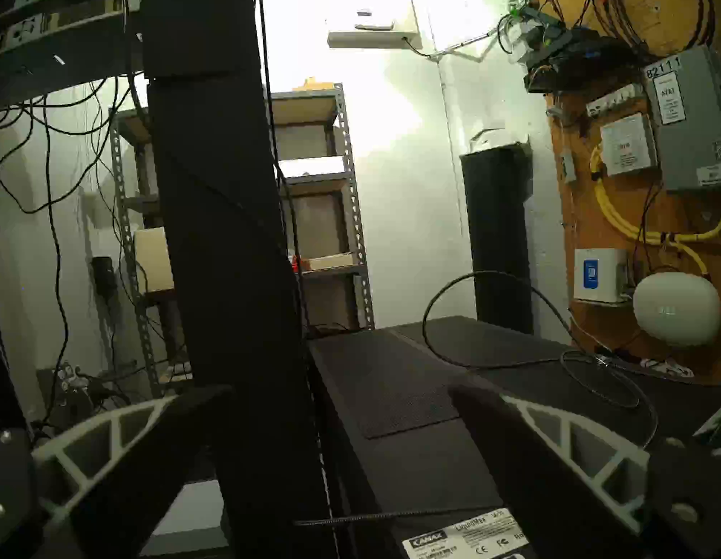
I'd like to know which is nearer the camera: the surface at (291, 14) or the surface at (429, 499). the surface at (429, 499)
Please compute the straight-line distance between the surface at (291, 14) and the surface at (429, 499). ~2.10 m
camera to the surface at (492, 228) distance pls ~1.68 m
